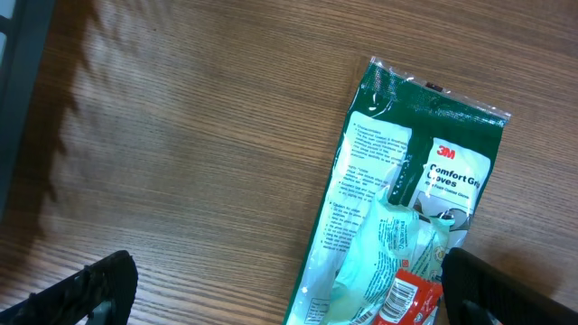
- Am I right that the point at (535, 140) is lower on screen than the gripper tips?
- no
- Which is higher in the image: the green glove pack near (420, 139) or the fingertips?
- the green glove pack near (420, 139)
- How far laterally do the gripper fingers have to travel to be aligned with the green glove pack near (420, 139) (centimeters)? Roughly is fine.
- 11 centimeters right
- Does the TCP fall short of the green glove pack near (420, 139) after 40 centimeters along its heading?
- no
